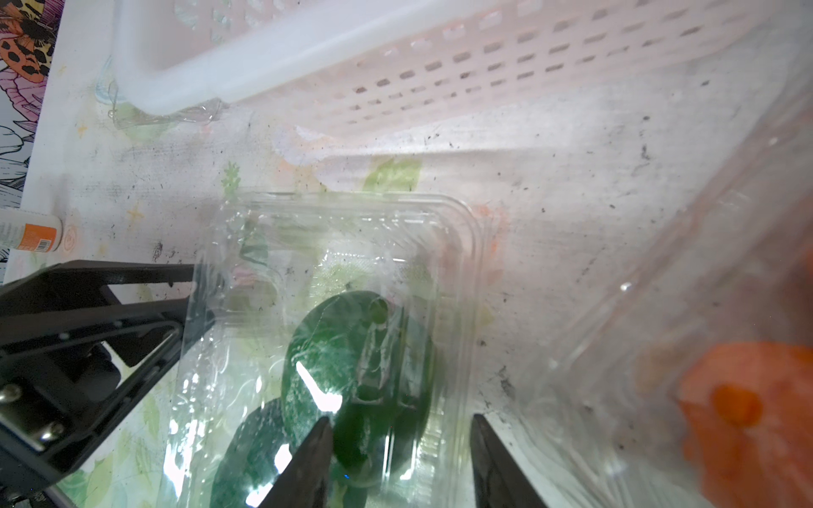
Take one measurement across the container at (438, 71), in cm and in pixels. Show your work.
Physical size ≈ 22.2 cm
Opposite edges: (115, 68), (651, 68)
Apparent size = 651 − 115 = 536 px
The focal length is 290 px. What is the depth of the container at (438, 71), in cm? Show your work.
Depth = focal length × physical size ÷ apparent size = 290 × 22.2 ÷ 536 = 12.0 cm
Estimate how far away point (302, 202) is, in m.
0.202
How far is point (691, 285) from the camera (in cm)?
11.7
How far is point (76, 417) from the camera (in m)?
0.125
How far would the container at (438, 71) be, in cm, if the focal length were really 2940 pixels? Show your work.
Depth = focal length × physical size ÷ apparent size = 2940 × 22.2 ÷ 536 = 121.8 cm
